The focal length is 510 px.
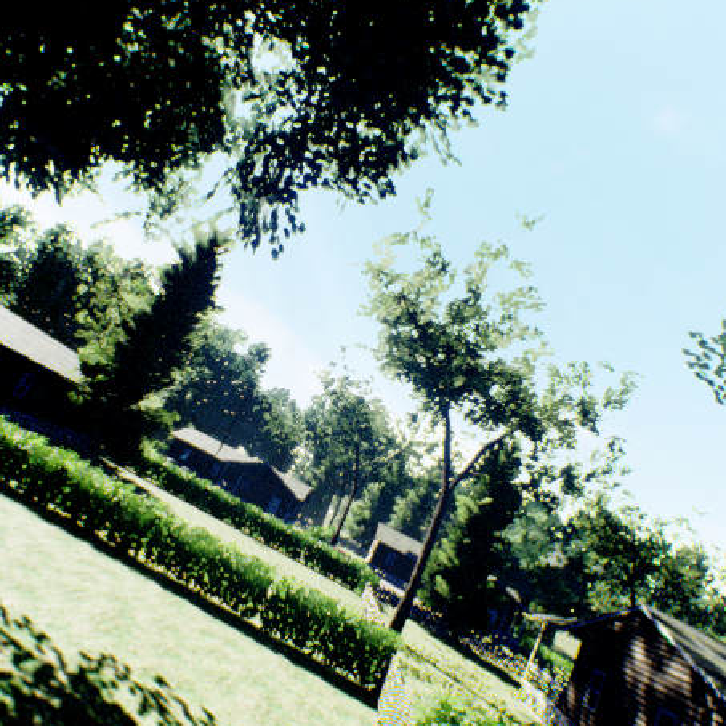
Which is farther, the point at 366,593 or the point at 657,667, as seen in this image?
the point at 366,593

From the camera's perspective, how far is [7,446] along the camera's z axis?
17.2 meters

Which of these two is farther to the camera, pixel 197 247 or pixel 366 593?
pixel 197 247

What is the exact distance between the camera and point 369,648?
15.6 metres

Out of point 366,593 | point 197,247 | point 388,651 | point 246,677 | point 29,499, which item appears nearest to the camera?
point 246,677

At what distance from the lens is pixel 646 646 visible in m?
20.8

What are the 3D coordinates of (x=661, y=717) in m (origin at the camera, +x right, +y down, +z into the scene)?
(10.20, 12.27, 18.39)

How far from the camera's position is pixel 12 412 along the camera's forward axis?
30582 millimetres

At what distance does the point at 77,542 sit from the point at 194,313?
26.2 meters

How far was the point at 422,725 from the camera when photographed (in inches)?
363

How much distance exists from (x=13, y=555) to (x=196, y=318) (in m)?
27.2

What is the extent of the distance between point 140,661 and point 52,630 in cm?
181

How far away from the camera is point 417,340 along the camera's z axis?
2955 centimetres

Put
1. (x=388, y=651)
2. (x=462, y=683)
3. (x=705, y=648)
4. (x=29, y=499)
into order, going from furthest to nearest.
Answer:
(x=462, y=683), (x=705, y=648), (x=29, y=499), (x=388, y=651)

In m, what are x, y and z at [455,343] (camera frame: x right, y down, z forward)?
(5.08, -1.01, 29.60)

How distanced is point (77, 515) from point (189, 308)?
22.8 metres

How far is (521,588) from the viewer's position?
8029cm

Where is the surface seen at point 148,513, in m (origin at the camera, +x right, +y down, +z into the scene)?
(-7.34, 5.15, 16.58)

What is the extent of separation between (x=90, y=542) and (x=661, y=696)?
66.8 ft

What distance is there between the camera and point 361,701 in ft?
46.9

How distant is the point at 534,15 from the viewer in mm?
13266

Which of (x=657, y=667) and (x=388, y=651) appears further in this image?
(x=657, y=667)

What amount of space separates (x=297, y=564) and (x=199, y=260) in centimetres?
2424
